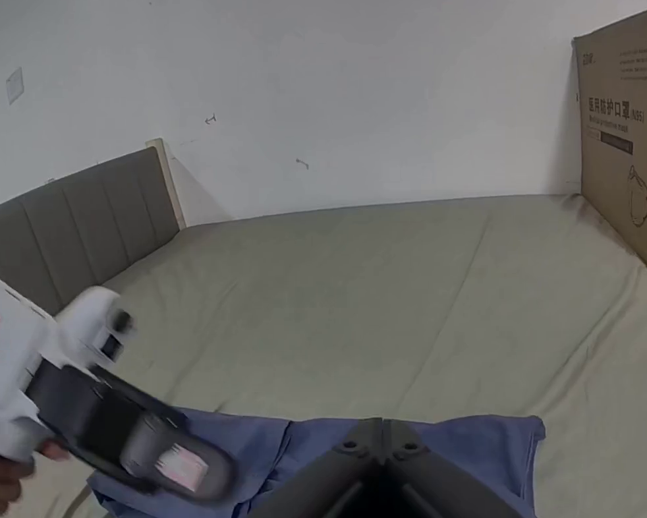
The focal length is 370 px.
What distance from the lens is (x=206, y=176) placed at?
1.418 m

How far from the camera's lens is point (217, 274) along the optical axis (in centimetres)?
92.2

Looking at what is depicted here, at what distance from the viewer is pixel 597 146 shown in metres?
0.802

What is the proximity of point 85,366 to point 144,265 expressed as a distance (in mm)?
1063

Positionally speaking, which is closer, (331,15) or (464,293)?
(464,293)

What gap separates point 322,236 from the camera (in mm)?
1016

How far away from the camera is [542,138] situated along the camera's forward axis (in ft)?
3.214

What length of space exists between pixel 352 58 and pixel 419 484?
1212 millimetres

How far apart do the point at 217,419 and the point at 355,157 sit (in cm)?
96.5

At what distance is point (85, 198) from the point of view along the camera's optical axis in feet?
3.479

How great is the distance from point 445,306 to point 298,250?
1.525 ft

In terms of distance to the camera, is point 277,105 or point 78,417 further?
point 277,105

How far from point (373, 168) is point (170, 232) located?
0.830 metres

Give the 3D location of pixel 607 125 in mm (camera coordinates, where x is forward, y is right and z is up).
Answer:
(702, 686, 340)

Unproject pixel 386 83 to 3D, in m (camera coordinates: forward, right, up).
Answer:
(1.072, 0.182, 0.547)

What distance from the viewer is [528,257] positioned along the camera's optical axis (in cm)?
66.9

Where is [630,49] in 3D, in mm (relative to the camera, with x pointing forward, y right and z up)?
(503, 601, 440)

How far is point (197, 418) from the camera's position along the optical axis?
44.8 centimetres

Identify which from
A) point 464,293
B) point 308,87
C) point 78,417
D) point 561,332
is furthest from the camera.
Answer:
point 308,87

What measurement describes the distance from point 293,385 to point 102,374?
0.337m

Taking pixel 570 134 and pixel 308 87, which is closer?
pixel 570 134

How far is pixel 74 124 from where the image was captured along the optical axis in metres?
1.530

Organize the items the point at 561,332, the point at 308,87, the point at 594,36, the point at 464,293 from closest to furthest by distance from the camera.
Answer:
the point at 561,332
the point at 464,293
the point at 594,36
the point at 308,87
